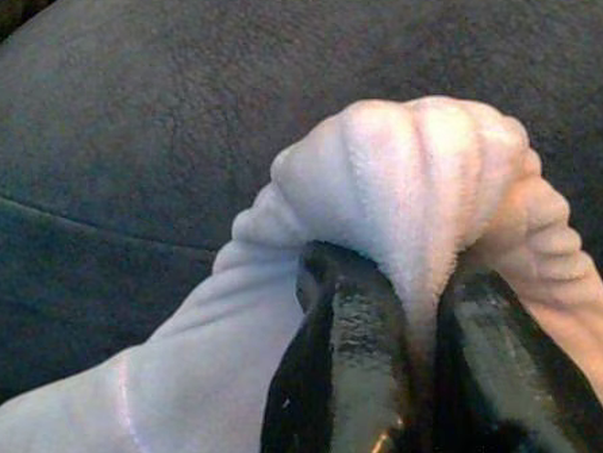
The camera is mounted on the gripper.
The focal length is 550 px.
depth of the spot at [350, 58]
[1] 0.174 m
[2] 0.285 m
1
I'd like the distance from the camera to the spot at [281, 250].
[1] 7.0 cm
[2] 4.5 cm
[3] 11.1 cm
3
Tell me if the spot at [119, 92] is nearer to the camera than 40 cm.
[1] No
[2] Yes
2
